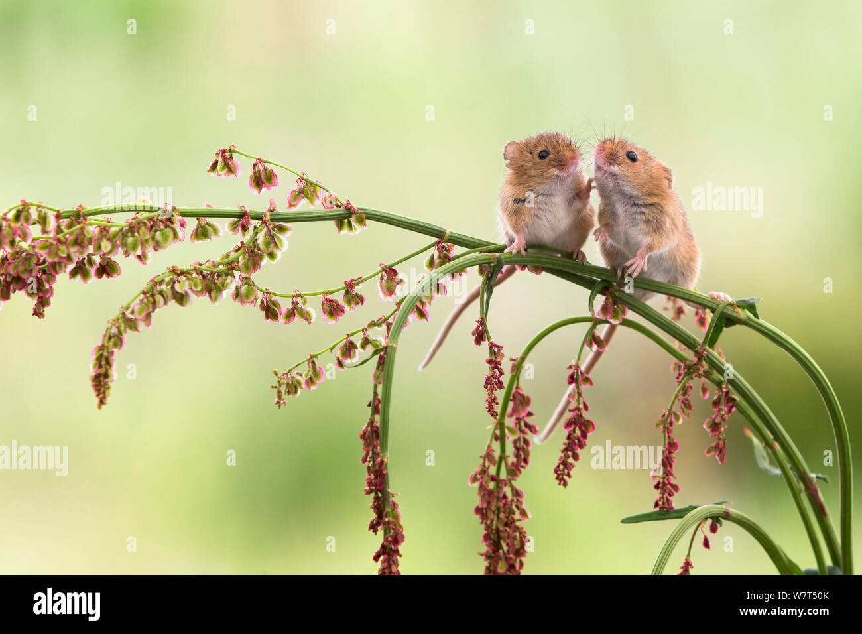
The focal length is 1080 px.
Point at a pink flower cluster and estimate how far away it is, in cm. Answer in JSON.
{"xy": [504, 492], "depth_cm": 25.4}
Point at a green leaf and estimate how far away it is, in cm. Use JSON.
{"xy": [664, 514], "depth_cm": 27.7}
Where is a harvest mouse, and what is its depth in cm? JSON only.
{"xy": [638, 231], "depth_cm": 33.9}
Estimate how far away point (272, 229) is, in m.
0.25
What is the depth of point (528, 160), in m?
0.36
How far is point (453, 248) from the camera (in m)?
0.27
